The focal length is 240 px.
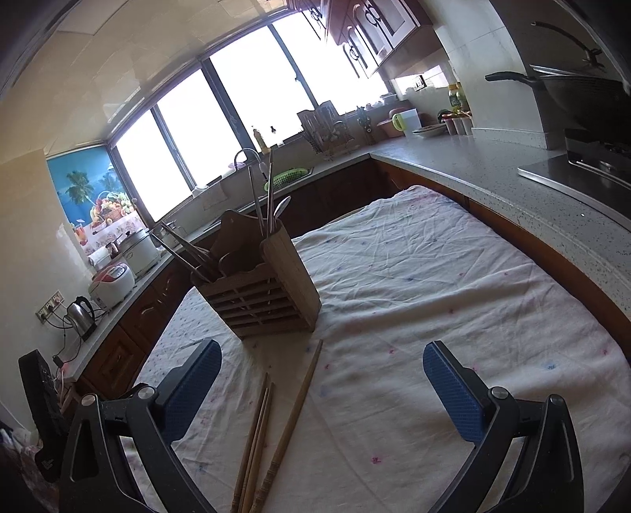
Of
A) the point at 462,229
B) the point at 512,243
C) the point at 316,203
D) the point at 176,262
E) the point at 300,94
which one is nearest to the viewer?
the point at 512,243

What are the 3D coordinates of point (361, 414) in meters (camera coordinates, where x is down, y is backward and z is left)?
(0.132, -0.193, -0.038)

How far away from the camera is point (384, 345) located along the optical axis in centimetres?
24.9

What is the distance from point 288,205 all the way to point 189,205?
3.626 feet

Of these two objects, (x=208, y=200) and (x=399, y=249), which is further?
(x=208, y=200)

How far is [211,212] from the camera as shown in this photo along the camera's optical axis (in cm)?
186.4

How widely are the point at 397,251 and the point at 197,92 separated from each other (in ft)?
7.470

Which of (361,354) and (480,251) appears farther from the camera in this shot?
(480,251)

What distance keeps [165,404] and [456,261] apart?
0.345 m

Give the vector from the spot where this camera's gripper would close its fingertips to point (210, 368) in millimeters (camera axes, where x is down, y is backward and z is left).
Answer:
(7, 35, 50)

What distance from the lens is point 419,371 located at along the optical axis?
203mm

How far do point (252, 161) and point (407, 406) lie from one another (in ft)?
6.159

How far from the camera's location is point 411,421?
0.541 feet

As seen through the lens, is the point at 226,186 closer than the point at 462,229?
No

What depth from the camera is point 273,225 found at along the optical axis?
0.962 feet

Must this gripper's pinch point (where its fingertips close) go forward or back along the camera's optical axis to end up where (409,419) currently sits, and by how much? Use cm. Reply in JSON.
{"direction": "forward", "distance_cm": 3.8}

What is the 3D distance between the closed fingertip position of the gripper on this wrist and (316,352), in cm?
16.6

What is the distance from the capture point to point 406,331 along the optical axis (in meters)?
0.251

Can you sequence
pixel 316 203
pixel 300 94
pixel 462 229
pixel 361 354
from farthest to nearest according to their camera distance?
pixel 300 94, pixel 316 203, pixel 462 229, pixel 361 354

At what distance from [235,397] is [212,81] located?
231.7 centimetres

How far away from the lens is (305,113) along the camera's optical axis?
1.416m

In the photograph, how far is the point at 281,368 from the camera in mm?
286

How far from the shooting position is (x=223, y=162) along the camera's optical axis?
6.126 feet

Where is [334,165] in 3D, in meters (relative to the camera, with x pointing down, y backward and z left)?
(-0.576, -1.244, -0.076)

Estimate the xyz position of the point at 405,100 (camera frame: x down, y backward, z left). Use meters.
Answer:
(-1.302, -1.441, -0.649)

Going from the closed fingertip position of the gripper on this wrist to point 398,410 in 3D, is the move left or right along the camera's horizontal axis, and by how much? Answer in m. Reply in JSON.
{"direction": "right", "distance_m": 0.067}

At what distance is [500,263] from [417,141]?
0.947 m
